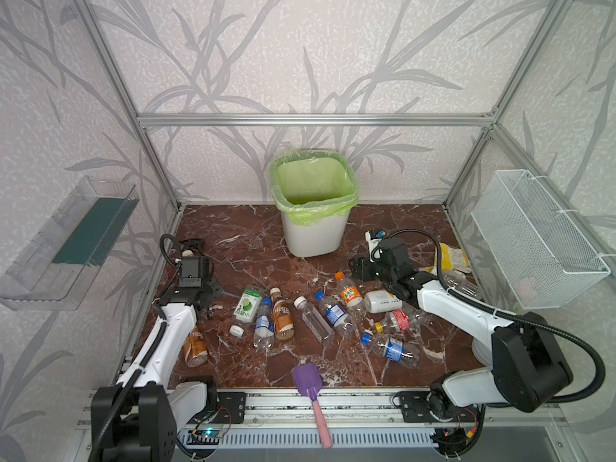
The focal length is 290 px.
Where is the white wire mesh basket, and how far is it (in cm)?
(548, 261), 63.9 cm
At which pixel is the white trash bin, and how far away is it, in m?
(317, 238), 1.035 m
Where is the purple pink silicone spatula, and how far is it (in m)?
(308, 377), 0.793 m
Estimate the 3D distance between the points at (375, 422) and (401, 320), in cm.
27.9
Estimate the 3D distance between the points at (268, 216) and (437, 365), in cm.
78.4
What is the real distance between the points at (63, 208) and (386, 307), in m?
0.909
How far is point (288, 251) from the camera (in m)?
1.059
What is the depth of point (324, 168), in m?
1.002
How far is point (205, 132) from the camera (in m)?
1.025
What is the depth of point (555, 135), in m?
0.769
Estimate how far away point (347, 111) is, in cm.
97.8
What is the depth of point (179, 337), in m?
0.524
